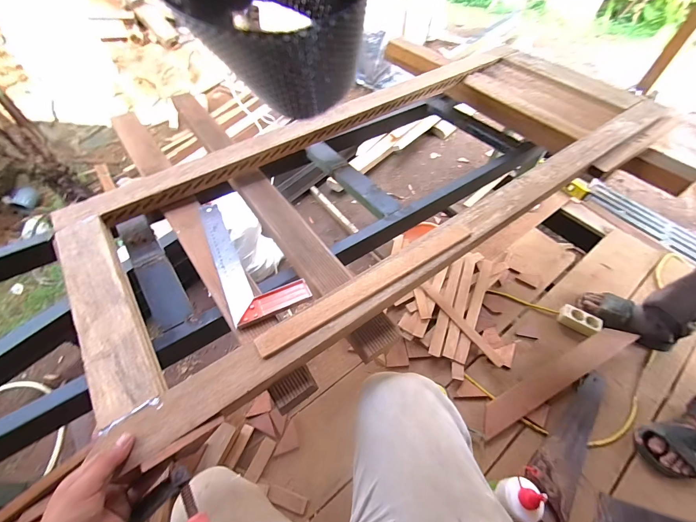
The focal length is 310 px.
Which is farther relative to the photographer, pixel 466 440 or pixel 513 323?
pixel 513 323

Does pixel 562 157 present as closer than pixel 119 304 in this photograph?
No

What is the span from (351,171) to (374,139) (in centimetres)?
179.8

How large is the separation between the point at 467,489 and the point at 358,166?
7.626 feet

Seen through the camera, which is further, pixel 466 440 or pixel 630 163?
pixel 630 163

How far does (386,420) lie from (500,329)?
26.69 inches

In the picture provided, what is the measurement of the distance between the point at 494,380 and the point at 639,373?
427mm

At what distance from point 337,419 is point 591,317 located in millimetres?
814

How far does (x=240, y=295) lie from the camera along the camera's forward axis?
518 mm

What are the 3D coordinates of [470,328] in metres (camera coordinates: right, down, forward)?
(0.354, 0.196, 0.903)

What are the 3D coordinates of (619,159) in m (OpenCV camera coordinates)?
(0.607, -0.228, 0.702)

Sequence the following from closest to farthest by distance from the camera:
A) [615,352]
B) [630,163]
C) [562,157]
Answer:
[562,157]
[630,163]
[615,352]

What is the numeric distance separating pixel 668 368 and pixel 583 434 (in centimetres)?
37.5

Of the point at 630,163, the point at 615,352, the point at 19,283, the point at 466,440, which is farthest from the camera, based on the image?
the point at 19,283

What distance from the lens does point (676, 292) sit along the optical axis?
81.3 cm

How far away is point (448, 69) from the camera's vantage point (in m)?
0.94

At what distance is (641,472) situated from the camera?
741 millimetres

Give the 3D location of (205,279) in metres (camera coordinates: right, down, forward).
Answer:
(-0.243, 0.031, 0.521)

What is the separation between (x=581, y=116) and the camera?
30.49 inches

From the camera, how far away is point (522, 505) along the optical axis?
54.0 centimetres

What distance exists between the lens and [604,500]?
0.40 m

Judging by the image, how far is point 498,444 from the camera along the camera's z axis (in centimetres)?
76.0

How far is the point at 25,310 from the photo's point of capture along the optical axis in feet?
5.52
